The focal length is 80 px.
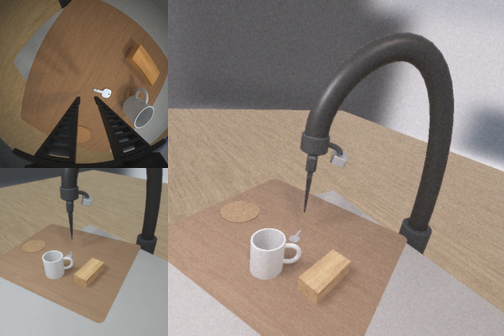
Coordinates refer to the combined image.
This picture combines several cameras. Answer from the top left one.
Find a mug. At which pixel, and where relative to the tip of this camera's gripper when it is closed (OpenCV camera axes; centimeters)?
[137, 107], offset (12.9, 3.4, 1.7)

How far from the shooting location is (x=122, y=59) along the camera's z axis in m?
0.194

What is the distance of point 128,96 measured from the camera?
22.1 centimetres

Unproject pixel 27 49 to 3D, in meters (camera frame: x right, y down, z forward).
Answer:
(-0.167, -0.103, 0.181)

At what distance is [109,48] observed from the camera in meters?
0.187

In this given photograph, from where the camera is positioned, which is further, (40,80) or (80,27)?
(40,80)

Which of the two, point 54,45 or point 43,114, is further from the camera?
point 43,114

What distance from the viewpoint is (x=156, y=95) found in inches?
8.86

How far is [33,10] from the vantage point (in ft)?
2.280

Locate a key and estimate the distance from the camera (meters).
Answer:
[104,92], 0.212 meters

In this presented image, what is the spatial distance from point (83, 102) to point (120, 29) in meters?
0.234

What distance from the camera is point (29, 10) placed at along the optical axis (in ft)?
2.251

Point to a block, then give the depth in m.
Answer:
(143, 64), 0.166 m

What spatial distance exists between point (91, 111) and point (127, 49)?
0.206 m

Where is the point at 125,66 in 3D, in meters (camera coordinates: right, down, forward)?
(0.116, -0.049, 0.199)

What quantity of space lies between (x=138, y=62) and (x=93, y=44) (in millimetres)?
122

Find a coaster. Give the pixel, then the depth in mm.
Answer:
(83,134), 249 mm

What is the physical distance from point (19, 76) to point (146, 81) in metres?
1.392

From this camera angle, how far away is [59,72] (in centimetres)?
20.0

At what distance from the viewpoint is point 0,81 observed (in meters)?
0.953

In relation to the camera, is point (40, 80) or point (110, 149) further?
point (110, 149)
